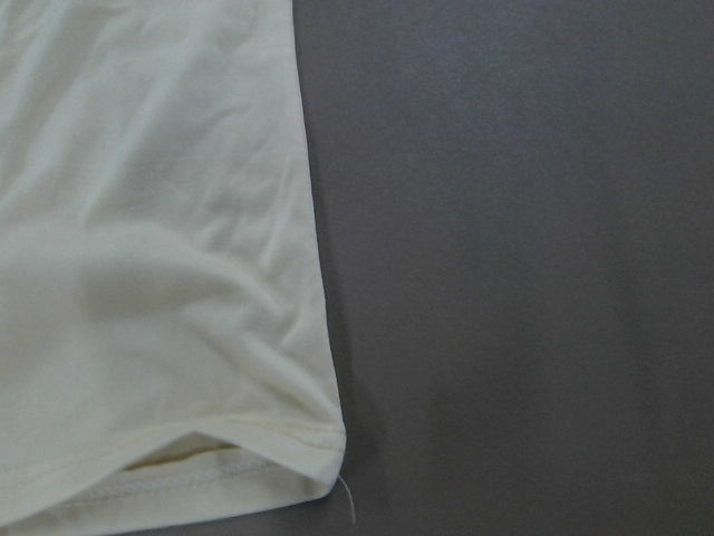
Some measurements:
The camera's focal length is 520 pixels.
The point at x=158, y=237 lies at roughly 20.5 cm from the camera.
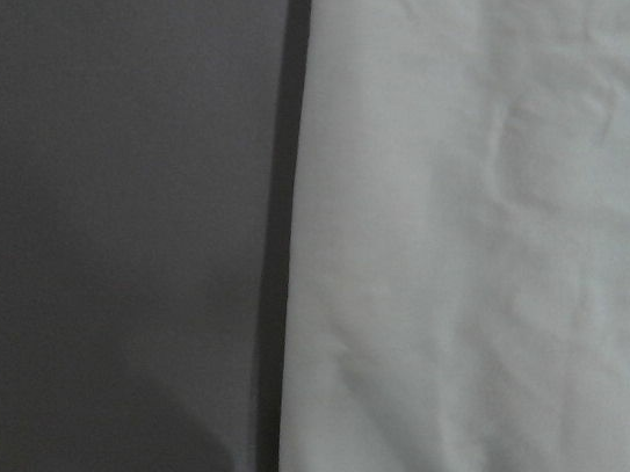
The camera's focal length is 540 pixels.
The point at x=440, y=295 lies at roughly 15.7 cm from the camera.
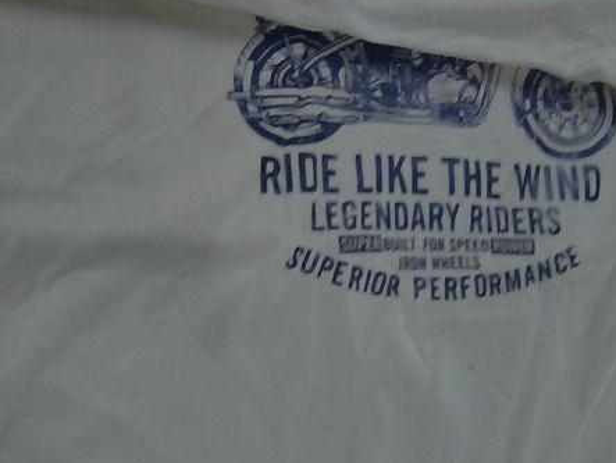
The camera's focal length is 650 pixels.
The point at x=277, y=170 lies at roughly 25.9 cm from the camera.
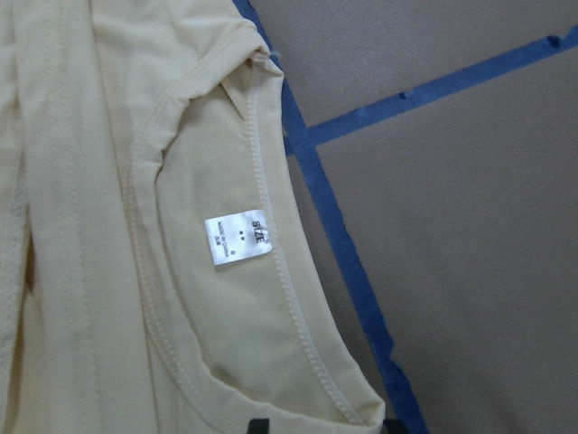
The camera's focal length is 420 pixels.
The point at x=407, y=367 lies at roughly 16.7 cm from the camera.
